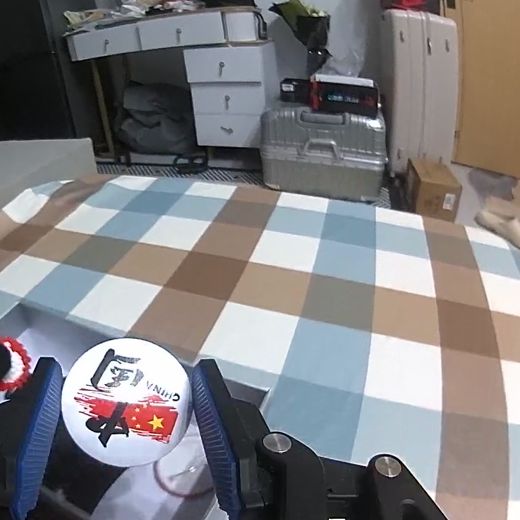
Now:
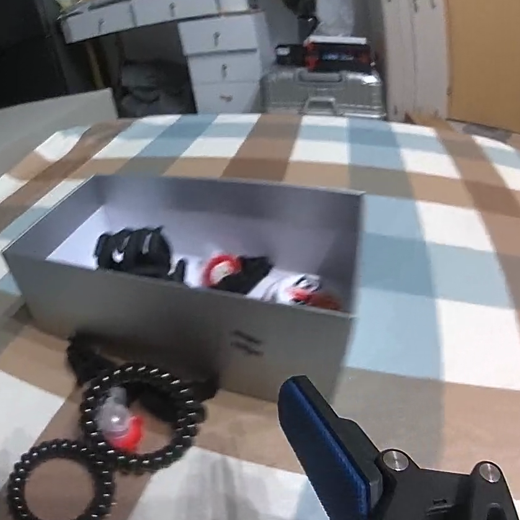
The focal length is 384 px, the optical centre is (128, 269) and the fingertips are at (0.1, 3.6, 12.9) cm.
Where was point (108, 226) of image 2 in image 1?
[34, 347]
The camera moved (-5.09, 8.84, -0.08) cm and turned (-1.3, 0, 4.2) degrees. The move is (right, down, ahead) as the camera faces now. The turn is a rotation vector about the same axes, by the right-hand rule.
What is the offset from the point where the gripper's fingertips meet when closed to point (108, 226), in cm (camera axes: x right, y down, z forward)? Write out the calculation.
Same point in image 1: (34, 347)
Lens distortion: small
Corrected for the turn = (34, 347) rotated by (1.3, 0, -4.2) degrees = (40, 345)
Disparity in y = 345 - 226 = 119 px
Pixels from centre = 345 - 269 = 76 px
Depth = (focal length * move down - pixels from centre * move ahead) / disparity = (384 * 8.84 - 76 * (-0.08)) / 119 = (3394.56 - (-6.08)) / 119 = 3400.64 / 119 = 28.6 cm
Right of the camera = (x - centre x) * depth / focal length = (108 - 128) * 28.6 / 384 = -1.5 cm
Down from the camera = (y - centre y) * depth / focal length = (226 - 269) * 28.6 / 384 = -3.2 cm
From the fingertips = (right, down, depth) - fingertips = (-1.5, -3.2, 28.6) - (0.1, 3.6, 12.9) = (-1.6, -6.8, 15.7) cm
If I closed now, would that point be between the fingertips? no
